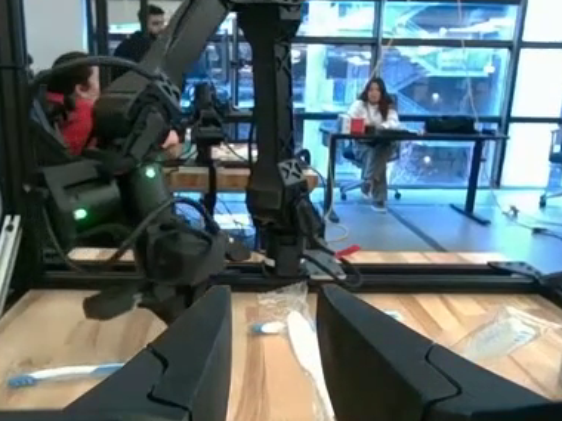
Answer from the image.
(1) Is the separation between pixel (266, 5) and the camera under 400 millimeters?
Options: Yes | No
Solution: No
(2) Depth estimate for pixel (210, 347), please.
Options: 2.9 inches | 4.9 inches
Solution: 2.9 inches
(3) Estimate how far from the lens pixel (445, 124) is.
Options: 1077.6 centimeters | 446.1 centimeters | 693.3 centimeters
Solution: 446.1 centimeters
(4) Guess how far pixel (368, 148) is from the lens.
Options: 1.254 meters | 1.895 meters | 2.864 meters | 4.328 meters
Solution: 4.328 meters
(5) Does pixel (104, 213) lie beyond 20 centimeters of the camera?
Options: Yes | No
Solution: Yes
